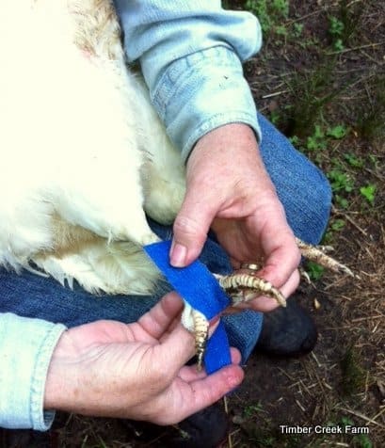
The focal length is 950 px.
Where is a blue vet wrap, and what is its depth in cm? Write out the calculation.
Location: (198, 298)
Edge pixels: (166, 241), (230, 362)
Size in pixels = sqrt((230 - 166)^2 + (362 - 241)^2) = 137 px
Actual size ≈ 12.0 cm
Distance from the camera = focal length * actual size / size in pixels = 950 * 12.0 / 137 = 83.2 cm
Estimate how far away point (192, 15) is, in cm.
90.1
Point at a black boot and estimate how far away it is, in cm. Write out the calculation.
Location: (287, 331)
Edge pixels: (255, 345), (312, 321)
Size in pixels = sqrt((312 - 255)^2 + (345 - 321)^2) = 62 px
Actual size ≈ 7.8 cm
Distance from the camera = focal length * actual size / size in pixels = 950 * 7.8 / 62 = 119.5 cm
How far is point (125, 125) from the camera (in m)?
0.884
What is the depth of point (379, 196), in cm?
130.1
